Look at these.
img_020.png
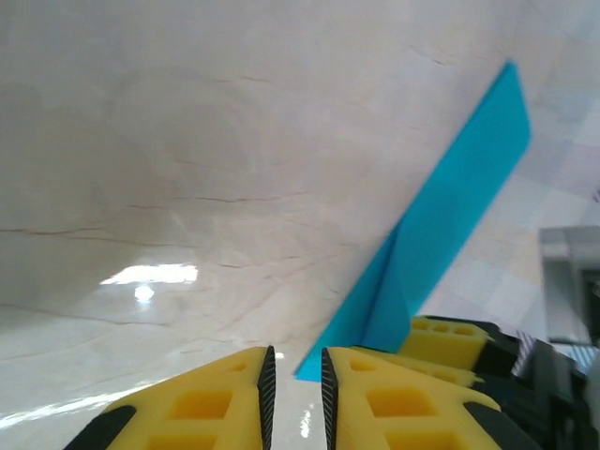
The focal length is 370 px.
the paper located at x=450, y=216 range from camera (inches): 9
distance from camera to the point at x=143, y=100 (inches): 3
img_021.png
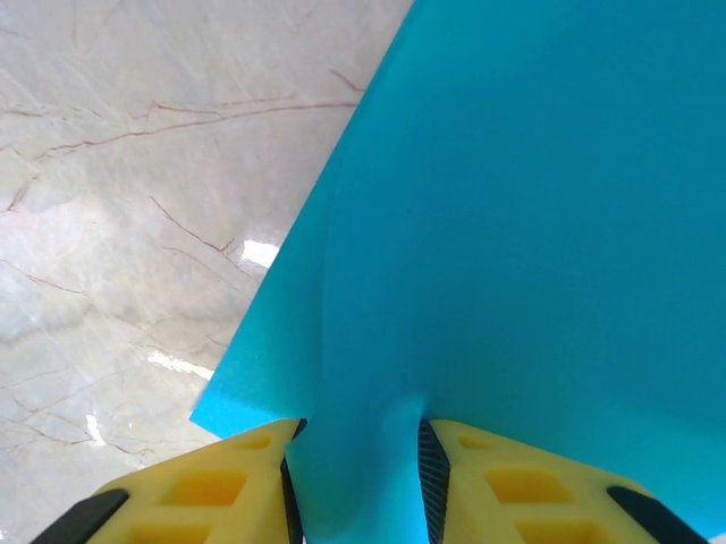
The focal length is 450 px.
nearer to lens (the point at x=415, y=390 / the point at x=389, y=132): point at x=389, y=132
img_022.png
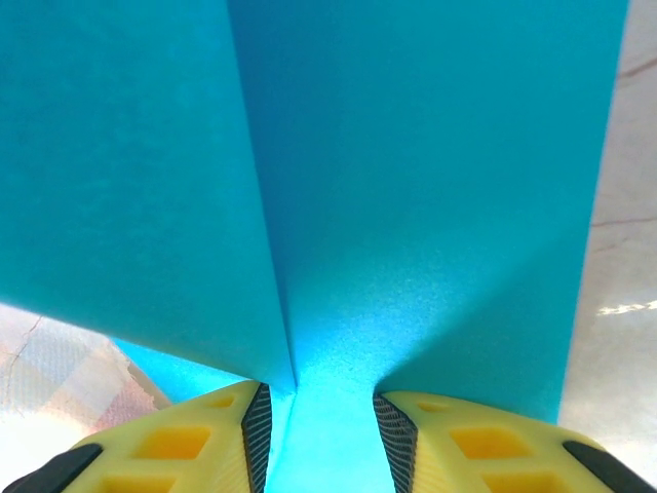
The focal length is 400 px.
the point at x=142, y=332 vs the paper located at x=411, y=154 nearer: paper located at x=411, y=154
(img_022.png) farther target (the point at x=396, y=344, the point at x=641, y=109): point at x=396, y=344
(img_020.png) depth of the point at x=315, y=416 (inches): 9
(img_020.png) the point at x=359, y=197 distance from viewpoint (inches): 6
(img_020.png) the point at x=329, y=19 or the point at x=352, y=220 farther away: point at x=352, y=220
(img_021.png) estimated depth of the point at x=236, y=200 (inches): 3
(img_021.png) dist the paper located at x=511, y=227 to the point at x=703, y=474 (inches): 2
